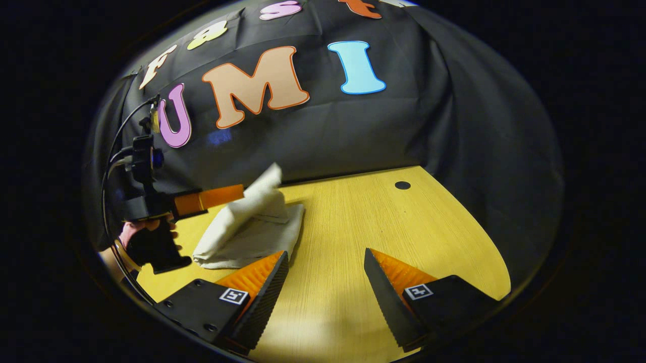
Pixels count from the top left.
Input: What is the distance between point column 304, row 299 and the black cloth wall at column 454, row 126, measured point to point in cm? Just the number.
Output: 73.8
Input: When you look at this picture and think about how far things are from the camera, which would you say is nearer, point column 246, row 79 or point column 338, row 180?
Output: point column 246, row 79
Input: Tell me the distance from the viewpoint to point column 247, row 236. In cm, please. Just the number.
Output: 39.0
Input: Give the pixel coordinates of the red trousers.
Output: Not in frame.
